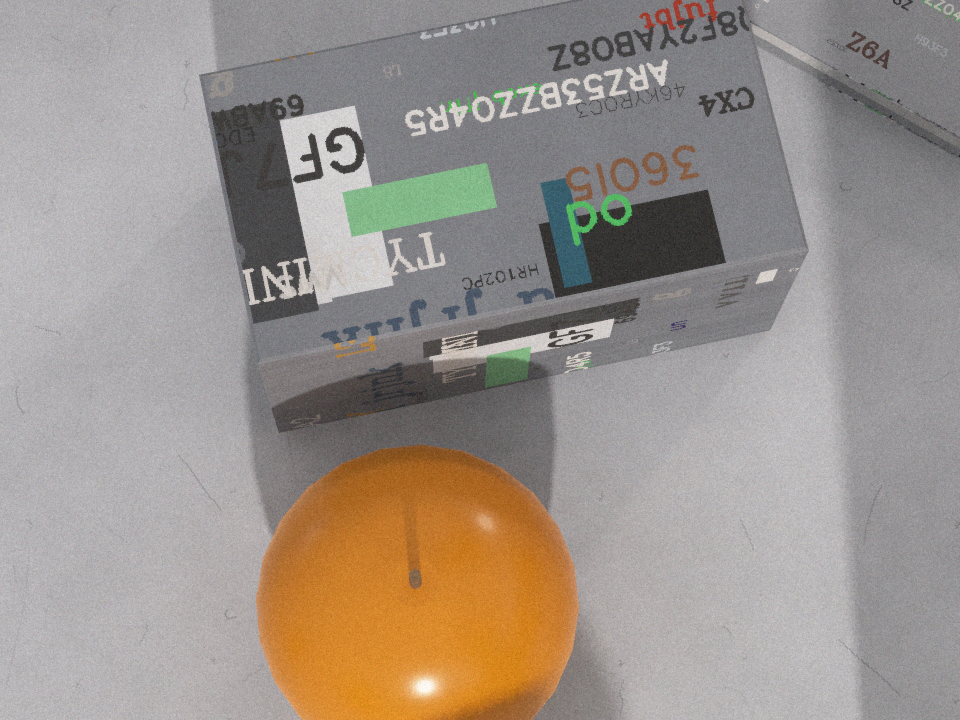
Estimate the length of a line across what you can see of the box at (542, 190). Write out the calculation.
Physical span ≈ 11.9 cm
Endpoints: (235, 254), (780, 142)
Span in the image = √((780 - 235)² + (254 - 142)²) = 556 px
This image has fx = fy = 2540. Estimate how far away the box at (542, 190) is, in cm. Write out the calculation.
Depth = focal length × physical span / span in the image = 2540 × 11.9 / 556 = 54.4 cm
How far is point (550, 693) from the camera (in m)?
0.550
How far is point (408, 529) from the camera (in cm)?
53.1
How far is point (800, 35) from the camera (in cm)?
61.3
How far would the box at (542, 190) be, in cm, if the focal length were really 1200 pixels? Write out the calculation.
Depth = focal length × physical span / span in the image = 1200 × 11.9 / 556 = 25.7 cm
